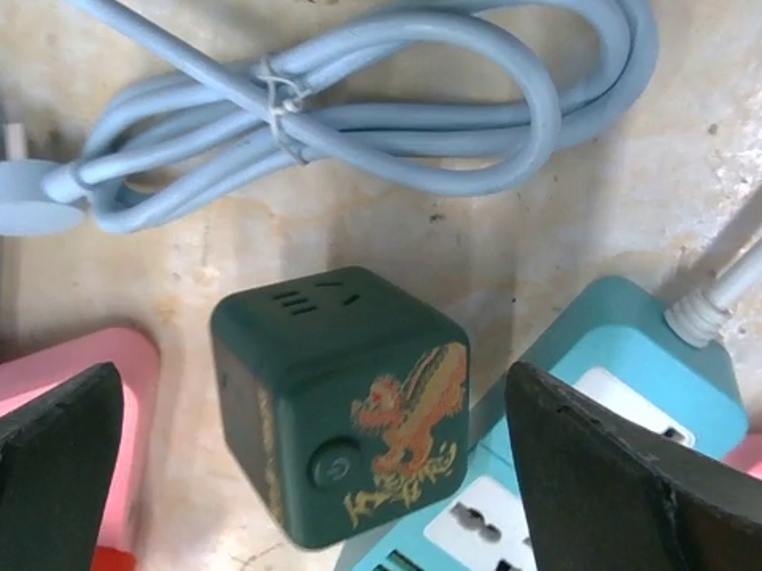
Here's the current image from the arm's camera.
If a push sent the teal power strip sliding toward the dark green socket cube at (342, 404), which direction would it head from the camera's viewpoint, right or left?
left
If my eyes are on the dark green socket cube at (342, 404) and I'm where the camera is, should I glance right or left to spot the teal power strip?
right
